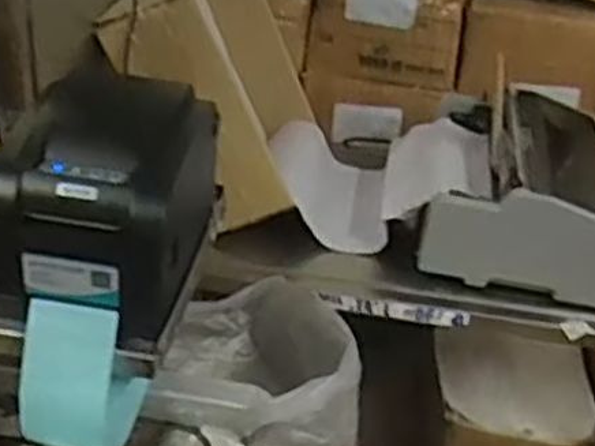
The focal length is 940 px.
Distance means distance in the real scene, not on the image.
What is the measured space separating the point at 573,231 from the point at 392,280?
0.229m

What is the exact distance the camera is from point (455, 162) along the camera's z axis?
3.878 ft

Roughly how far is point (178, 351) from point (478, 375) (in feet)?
1.433

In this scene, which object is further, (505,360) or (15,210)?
(505,360)

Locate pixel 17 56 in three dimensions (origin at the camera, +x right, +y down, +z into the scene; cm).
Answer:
(-26.0, -15.4, 88.0)

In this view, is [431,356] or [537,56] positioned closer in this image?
[431,356]

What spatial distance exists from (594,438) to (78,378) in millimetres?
685

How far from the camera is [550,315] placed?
1071mm

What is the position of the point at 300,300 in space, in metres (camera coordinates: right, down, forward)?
(0.004, 0.087, 1.046)

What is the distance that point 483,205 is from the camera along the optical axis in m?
1.065

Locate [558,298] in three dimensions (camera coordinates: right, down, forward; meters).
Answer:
(0.304, 0.087, 1.082)

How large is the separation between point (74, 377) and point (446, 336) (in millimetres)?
628

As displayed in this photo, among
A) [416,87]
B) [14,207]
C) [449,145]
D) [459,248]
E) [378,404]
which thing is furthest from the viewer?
[416,87]

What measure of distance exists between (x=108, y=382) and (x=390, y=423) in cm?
65.2

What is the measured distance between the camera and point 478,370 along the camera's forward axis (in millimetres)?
1272

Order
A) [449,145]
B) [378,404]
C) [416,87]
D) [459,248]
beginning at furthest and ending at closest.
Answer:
[416,87] > [378,404] > [449,145] > [459,248]

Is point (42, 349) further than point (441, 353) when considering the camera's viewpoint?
No

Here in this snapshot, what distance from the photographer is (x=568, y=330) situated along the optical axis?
1066 millimetres

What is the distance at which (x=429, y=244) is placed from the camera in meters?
1.108

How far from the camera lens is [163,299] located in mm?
773

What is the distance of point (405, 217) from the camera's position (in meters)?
1.141

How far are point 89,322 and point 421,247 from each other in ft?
1.585

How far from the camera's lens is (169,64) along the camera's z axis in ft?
3.486
